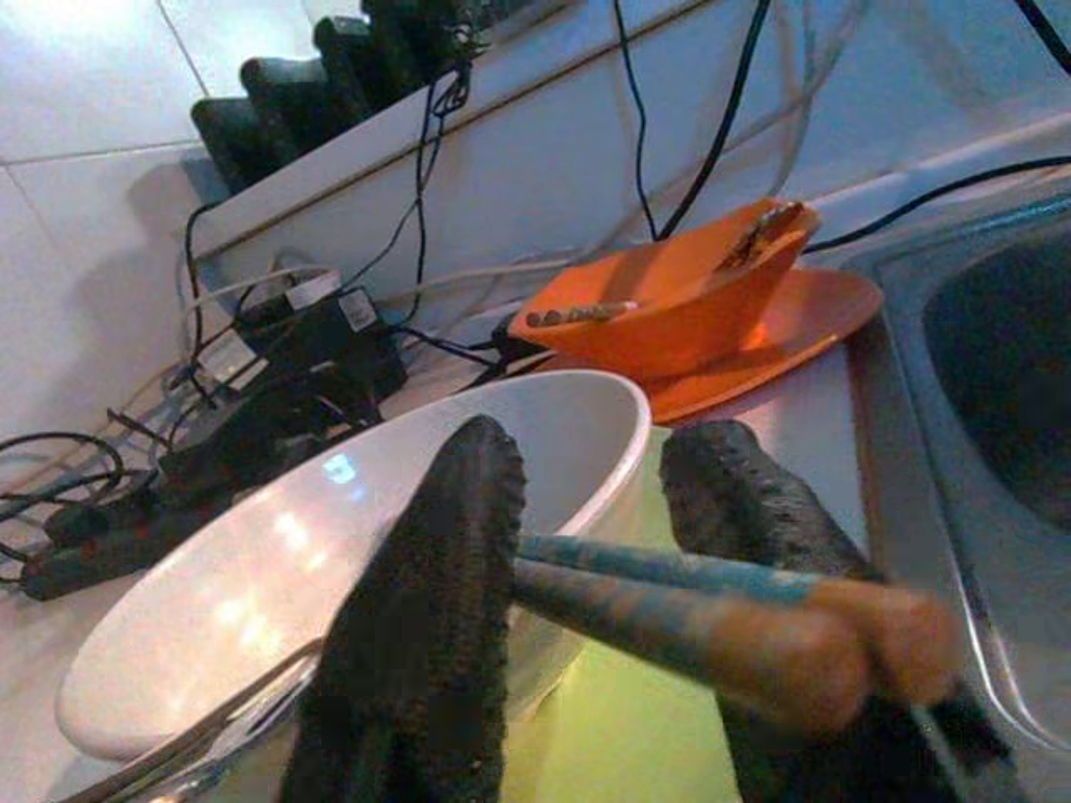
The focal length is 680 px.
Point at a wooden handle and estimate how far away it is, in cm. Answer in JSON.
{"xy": [794, 664], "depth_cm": 5.8}
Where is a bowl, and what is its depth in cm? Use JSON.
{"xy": [255, 586], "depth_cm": 22.4}
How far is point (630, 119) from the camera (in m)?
0.51
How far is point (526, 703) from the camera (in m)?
0.15
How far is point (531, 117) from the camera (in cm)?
54.1
